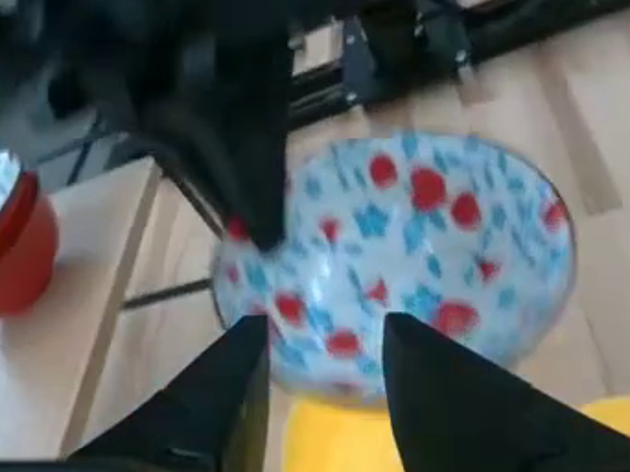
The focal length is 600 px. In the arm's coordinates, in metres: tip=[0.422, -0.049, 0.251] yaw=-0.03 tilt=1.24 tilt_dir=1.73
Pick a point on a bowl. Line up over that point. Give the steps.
Bowl: at (422, 253)
Going straight down, the gripper lands: below the image
Error right in the image ~ 0.004 m
Error up in the image ~ 0.102 m
Image right, in the arm's axes = (cos(yaw), sin(yaw)) = (cos(-0.03), sin(-0.03)) = (1.000, -0.030)
Image up, in the arm's axes = (-sin(yaw), cos(yaw)) = (0.030, 1.000)
Move = error right * image right + error up * image up = 0.004 * (1.000, -0.030) + 0.102 * (0.030, 1.000) = (0.007, 0.102) m
New position = tip + move = (0.422, -0.049) + (0.007, 0.102) = (0.429, 0.053) m
Distance to move = sqrt(0.007**2 + 0.102**2) = 0.102 m
Lined up before the move (within 0.02 m)? 0.102 >= 0.02, so no
